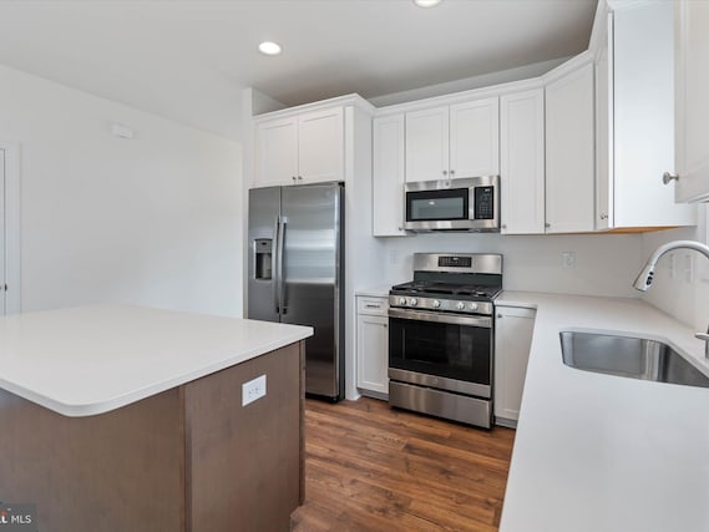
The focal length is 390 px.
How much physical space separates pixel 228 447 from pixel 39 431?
881mm

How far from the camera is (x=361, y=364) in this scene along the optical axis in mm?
3158

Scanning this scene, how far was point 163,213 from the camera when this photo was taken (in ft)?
14.1

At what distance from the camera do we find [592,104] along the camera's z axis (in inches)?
93.4

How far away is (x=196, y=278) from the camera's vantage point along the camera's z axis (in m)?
4.72

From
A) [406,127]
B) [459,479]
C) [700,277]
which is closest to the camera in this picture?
[700,277]

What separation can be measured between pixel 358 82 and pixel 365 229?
129 centimetres

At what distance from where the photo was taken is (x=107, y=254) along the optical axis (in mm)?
3736

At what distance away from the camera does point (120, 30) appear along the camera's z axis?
256 cm

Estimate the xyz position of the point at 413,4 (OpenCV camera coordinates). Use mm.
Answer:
(341, -1527, 2265)

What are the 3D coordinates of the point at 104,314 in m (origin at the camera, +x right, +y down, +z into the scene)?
(-1.33, 0.26, 2.03)

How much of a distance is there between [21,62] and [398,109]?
2985 millimetres

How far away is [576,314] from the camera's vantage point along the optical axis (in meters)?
2.11

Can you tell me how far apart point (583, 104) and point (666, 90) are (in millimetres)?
740

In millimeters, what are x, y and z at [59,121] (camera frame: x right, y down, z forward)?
(-2600, -1273, 3372)

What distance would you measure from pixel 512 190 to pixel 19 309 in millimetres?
3999

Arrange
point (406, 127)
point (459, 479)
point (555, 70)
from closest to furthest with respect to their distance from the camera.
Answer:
point (459, 479) < point (555, 70) < point (406, 127)

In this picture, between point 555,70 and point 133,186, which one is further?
point 133,186

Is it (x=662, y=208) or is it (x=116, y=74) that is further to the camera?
(x=116, y=74)

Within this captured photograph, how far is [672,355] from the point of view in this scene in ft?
5.01

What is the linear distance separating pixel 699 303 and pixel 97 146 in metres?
4.57

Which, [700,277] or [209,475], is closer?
[209,475]

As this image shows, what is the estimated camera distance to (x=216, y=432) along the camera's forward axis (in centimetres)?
126
